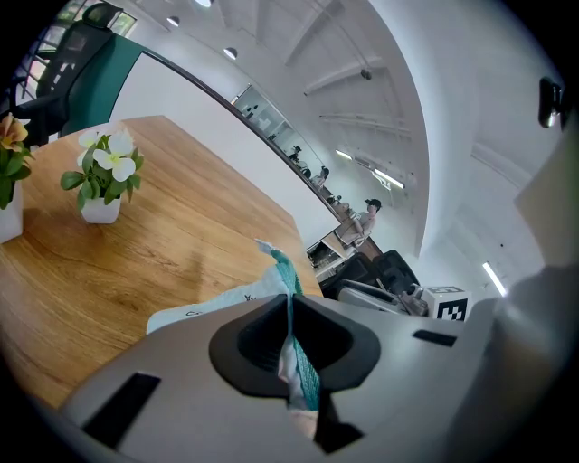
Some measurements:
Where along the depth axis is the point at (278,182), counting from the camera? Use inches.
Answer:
31.7
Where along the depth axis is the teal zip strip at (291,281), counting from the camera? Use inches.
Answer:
5.0
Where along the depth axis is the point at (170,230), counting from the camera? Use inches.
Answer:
9.0
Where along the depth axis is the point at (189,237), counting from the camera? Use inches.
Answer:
10.2
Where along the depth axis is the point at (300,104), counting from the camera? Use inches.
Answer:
161.9
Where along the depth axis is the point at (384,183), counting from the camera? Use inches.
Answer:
145.1
